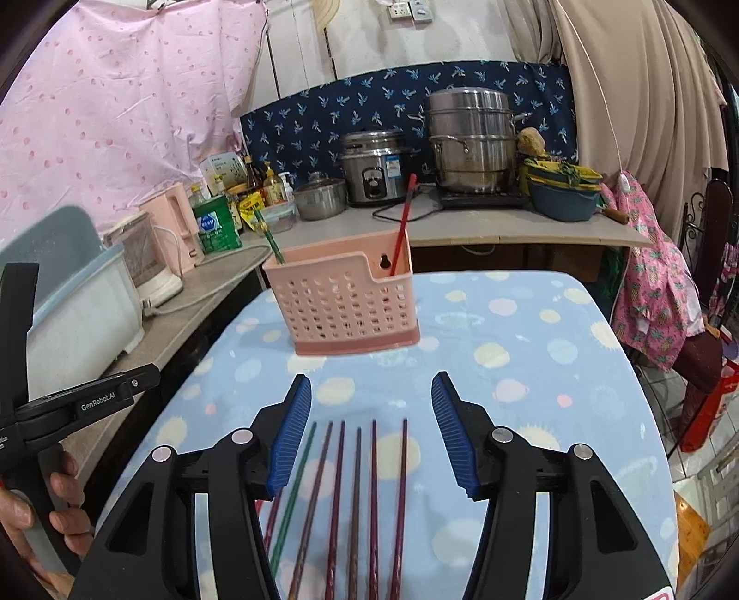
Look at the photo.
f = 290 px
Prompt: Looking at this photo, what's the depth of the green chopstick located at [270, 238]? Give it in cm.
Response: It's 38.4 centimetres away.

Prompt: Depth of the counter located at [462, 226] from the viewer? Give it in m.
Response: It's roughly 0.667 metres from the lens.

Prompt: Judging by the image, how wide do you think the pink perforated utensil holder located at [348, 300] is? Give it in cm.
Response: 17.9 centimetres, roughly.

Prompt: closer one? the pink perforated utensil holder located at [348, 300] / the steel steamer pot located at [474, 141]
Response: The pink perforated utensil holder is in front.

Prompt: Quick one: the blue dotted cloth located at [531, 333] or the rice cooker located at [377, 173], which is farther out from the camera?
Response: I'd go with the rice cooker.

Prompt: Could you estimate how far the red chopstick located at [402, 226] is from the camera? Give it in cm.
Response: The camera is 36.1 centimetres from the red chopstick located at [402, 226].

